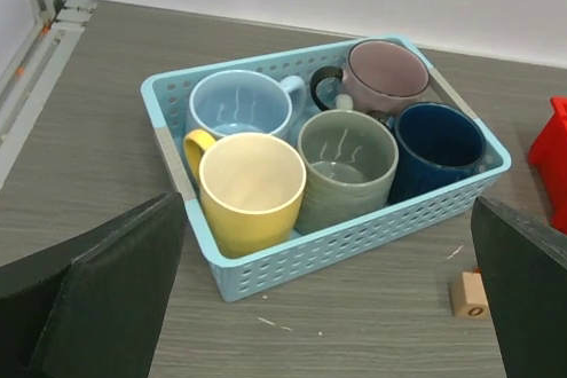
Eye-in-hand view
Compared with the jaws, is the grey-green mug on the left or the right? right
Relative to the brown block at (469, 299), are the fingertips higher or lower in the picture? higher
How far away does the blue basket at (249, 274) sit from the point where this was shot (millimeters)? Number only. 370
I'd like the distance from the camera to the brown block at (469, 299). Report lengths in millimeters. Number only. 422
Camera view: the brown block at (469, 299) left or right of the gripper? right
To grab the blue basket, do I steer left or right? left
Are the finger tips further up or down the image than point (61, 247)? up
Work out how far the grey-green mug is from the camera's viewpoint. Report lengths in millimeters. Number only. 489
